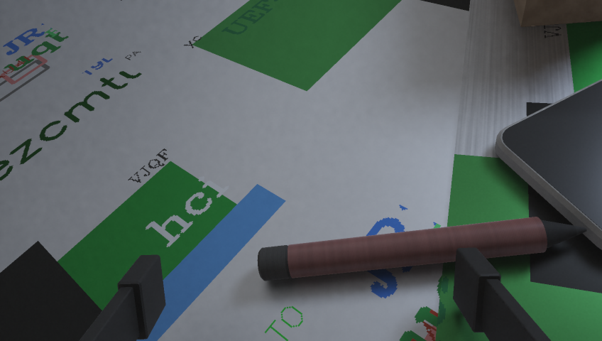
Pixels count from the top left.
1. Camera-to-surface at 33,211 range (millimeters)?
224 millimetres
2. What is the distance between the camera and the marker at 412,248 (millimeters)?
158 millimetres
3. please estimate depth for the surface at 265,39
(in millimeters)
282 millimetres
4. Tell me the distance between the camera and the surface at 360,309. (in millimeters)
160 millimetres
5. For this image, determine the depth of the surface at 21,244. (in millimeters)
212 millimetres
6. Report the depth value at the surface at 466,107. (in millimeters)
211 millimetres
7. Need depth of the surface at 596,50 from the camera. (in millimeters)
218 millimetres
